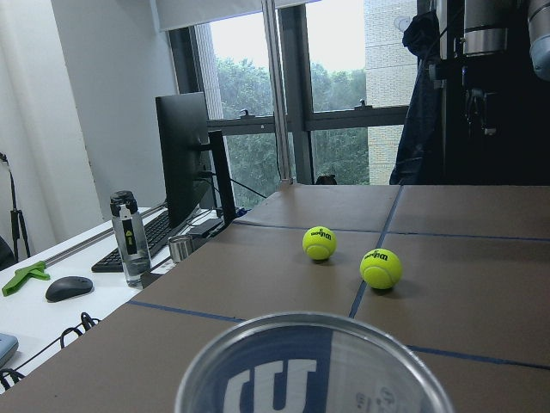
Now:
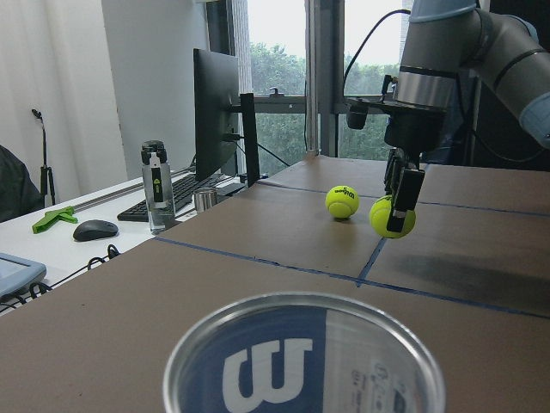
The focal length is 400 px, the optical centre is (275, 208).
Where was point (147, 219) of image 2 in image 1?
[122, 270]
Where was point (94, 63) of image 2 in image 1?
[58, 101]
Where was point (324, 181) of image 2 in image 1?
[300, 214]
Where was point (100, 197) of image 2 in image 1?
[73, 247]
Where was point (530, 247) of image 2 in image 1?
[509, 279]
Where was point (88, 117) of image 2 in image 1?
[55, 156]
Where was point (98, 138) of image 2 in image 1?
[68, 177]
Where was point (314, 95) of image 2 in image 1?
[283, 122]
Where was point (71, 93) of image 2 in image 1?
[36, 133]
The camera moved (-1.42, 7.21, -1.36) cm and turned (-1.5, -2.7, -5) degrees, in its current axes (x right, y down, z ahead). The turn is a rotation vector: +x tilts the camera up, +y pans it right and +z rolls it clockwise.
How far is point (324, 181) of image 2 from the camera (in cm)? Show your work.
In image 1: (300, 214)
Lens distortion: small
Without the rotation = (300, 214) rotated by (1.5, 2.7, 5) degrees = (319, 207)
Shift in y = 207 - 181 = 26 px
Pixels from centre = 207 - 208 = -1 px
Depth = (focal length * move down - pixels from centre * move ahead) / shift = (400 * 7.21 - (-1) * (-1.36)) / 26 = (2884 - 1.36) / 26 = 2882.64 / 26 = 110.9 cm
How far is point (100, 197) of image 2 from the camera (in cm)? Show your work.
In image 1: (73, 247)
Lens distortion: small
Without the rotation = (73, 247) rotated by (1.5, 2.7, 5) degrees = (94, 219)
Shift in y = 219 - 197 = 22 px
Pixels from centre = 219 - 208 = 11 px
Depth = (focal length * move down - pixels from centre * move ahead) / shift = (400 * 7.21 - 11 * (-1.36)) / 22 = (2884 - (-14.96)) / 22 = 2898.96 / 22 = 131.8 cm
